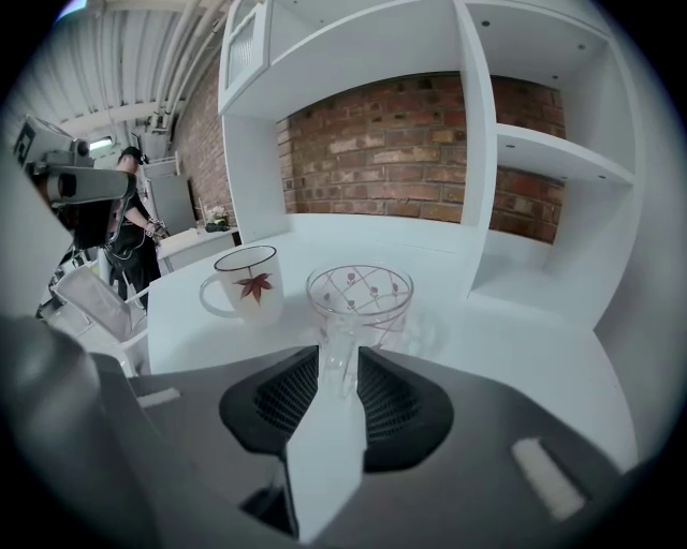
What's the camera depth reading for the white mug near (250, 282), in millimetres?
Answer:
161 mm.
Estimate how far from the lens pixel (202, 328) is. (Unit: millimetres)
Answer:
202 mm.
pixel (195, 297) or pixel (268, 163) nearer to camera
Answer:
Pixel (195, 297).
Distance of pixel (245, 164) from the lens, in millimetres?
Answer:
512 mm.
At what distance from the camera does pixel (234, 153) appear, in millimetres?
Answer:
463 mm.
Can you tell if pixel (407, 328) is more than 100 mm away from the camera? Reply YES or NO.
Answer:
YES.
